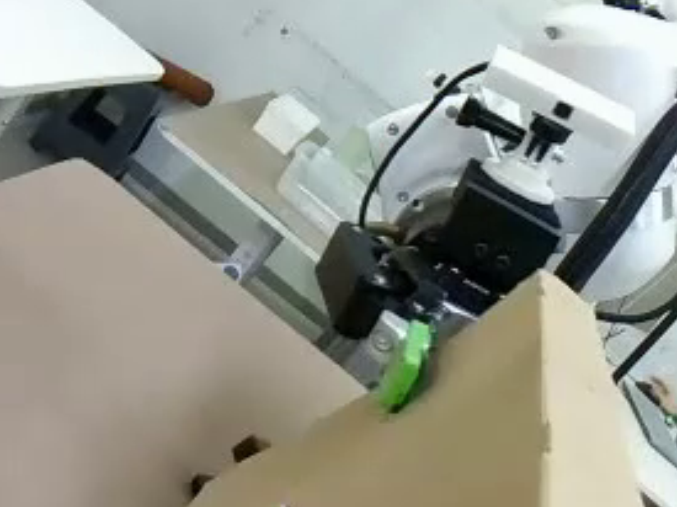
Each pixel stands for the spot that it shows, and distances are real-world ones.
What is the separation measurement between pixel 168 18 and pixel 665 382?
7.537 feet

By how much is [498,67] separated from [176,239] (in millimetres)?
489

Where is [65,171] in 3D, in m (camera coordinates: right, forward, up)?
(-0.247, 0.781, 0.076)

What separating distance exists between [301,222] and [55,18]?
28.41 inches

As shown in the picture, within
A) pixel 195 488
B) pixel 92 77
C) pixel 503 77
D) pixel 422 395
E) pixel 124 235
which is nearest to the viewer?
pixel 422 395

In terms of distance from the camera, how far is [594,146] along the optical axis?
1.369 feet

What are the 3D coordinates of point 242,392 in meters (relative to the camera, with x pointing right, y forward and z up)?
(-0.075, 0.690, -0.109)

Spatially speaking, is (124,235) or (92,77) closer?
(124,235)

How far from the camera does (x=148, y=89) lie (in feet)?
9.289

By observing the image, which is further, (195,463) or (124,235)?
(124,235)

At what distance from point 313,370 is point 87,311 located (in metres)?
0.263

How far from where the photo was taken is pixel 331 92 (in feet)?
10.100

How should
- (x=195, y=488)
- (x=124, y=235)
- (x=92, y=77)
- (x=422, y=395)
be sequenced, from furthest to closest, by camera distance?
(x=92, y=77) → (x=124, y=235) → (x=195, y=488) → (x=422, y=395)

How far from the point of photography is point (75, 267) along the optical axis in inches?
25.89

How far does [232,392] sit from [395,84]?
249.9 cm

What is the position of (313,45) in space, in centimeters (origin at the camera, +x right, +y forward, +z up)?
(-8.5, 304.0, 72.2)

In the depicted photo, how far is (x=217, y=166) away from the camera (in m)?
1.654

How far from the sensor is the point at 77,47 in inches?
44.35

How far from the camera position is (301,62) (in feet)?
10.033

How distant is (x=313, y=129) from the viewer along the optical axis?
2217 millimetres

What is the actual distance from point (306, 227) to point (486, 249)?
132.6cm

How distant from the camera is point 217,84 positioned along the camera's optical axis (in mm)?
3090
